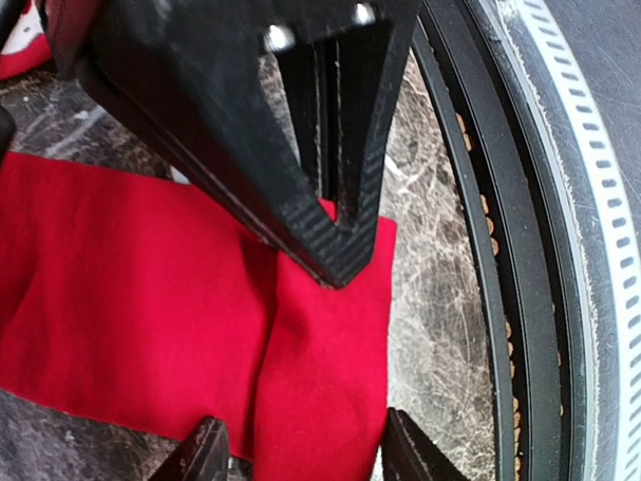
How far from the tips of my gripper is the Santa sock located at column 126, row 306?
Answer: Around 61 millimeters
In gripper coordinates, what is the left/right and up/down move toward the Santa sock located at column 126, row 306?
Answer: Left by 52 millimeters, up by 27 millimeters
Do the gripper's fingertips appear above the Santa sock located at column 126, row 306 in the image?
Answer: No
